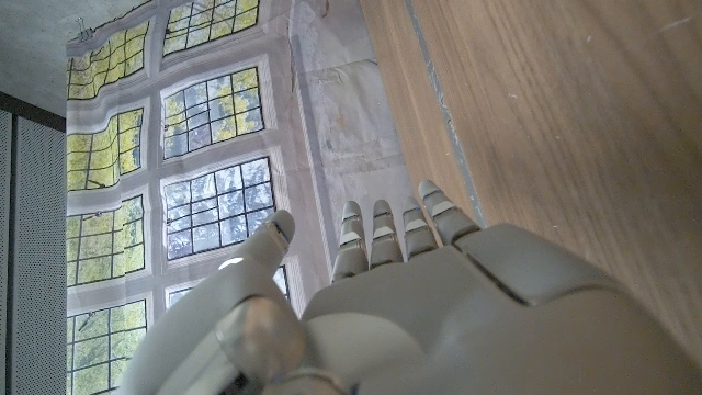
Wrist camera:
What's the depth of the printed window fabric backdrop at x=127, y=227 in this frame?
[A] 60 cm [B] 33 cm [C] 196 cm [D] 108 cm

A

